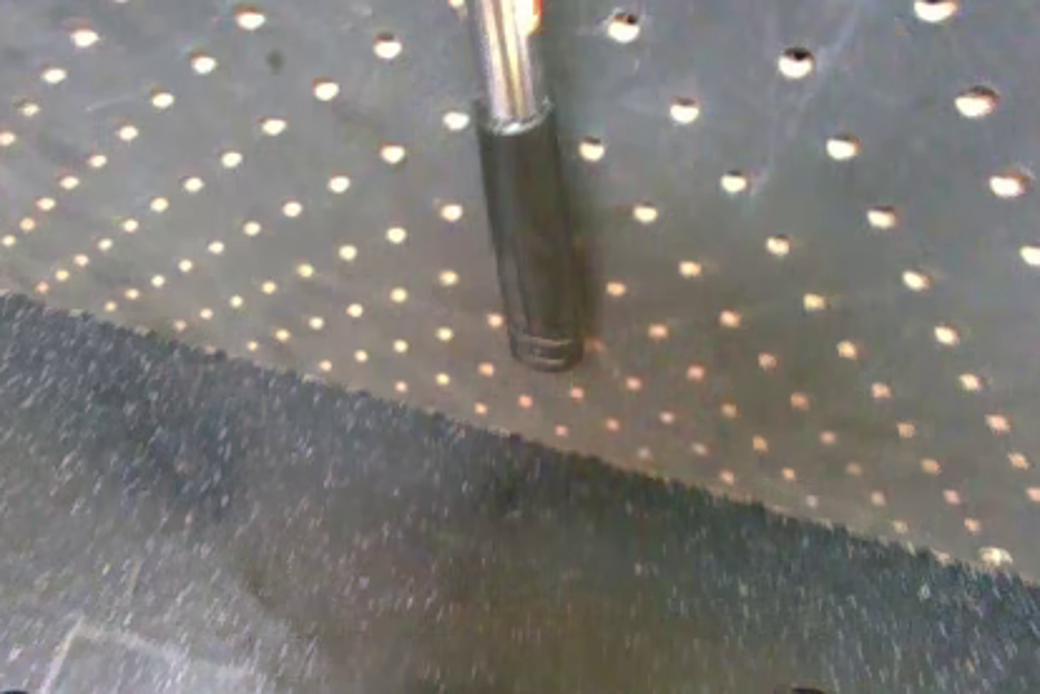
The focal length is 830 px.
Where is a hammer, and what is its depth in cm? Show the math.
Pixel: (523, 182)
Opposite edges: (483, 188), (567, 175)
Span in the image = √((567 - 483)² + (188 - 175)²) = 85 px
True span ≈ 1.6 cm
Distance = focal length · true span / span in the image = 830 · 1.6 / 85 = 15.6 cm
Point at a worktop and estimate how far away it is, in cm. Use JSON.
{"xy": [111, 499], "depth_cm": 26.9}
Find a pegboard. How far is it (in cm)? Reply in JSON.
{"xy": [915, 323], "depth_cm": 16.3}
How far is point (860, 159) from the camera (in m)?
0.134
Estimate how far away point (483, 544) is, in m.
0.258
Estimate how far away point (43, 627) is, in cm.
25.6
